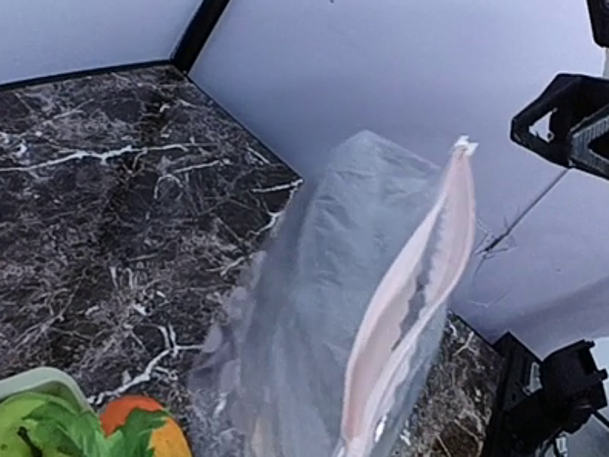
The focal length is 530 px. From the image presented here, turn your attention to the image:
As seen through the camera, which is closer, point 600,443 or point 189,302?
point 189,302

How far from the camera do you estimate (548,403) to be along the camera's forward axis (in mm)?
550

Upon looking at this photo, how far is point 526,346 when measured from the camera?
0.80 metres

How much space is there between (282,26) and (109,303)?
54.5cm

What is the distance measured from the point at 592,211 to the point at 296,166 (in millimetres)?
476

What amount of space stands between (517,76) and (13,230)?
64.9 centimetres

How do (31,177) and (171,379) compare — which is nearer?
(171,379)

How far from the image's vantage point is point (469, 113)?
28.37 inches

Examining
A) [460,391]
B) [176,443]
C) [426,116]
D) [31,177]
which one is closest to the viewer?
[176,443]

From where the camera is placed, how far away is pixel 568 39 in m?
0.62

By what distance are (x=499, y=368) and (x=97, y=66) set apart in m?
0.74

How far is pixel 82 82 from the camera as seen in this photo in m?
0.65

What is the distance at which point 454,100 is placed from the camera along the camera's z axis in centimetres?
72.4

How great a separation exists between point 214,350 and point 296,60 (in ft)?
1.68

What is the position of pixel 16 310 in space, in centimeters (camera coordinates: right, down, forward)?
(-23.5, 6.6, 38.3)

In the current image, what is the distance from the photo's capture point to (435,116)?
0.74 meters

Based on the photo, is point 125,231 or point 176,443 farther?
point 125,231

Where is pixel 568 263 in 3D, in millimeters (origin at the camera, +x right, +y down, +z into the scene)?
(399, 55, 730)

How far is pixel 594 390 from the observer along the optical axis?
51.2cm

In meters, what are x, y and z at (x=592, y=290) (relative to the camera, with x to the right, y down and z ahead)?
(0.442, 0.097, 0.724)

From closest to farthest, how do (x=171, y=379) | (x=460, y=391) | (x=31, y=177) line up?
(x=171, y=379)
(x=31, y=177)
(x=460, y=391)

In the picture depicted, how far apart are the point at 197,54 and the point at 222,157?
282mm

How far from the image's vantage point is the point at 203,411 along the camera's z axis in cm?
41.2
